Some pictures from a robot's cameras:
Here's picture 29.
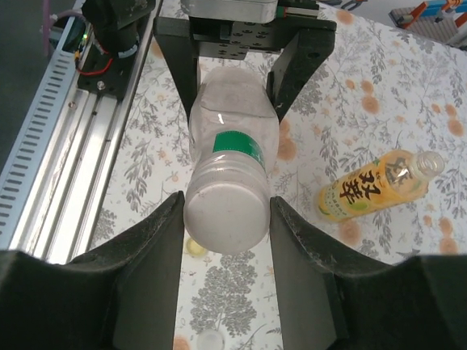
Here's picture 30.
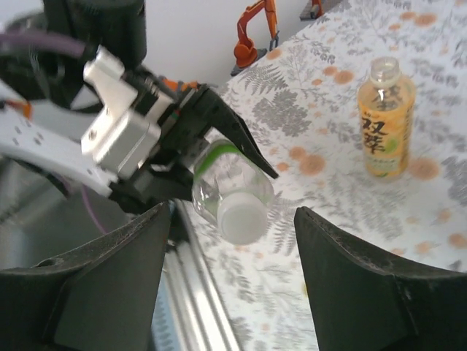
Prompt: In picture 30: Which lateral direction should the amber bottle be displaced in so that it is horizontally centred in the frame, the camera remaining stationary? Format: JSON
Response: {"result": "left"}

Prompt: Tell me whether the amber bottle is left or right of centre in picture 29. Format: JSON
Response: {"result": "right"}

